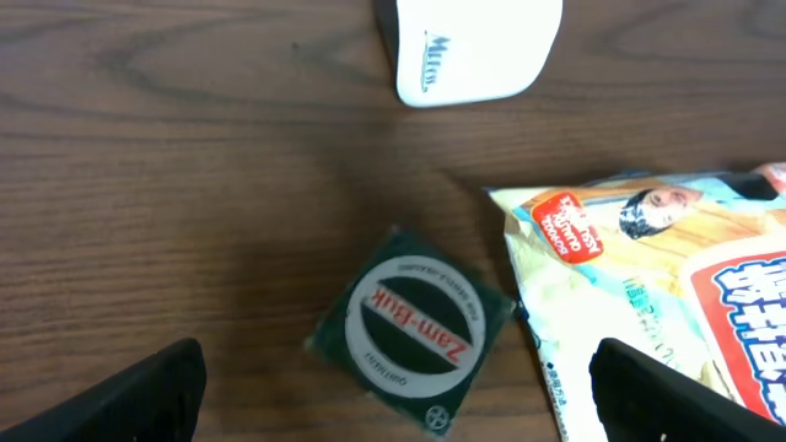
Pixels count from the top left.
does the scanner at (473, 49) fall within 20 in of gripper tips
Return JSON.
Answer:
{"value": true}
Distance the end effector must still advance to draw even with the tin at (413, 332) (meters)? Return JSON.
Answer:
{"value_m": 0.051}
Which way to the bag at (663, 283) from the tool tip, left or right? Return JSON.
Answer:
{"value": "right"}
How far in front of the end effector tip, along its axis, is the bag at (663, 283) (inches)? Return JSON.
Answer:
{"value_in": 2.1}
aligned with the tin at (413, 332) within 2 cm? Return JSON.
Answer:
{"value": false}
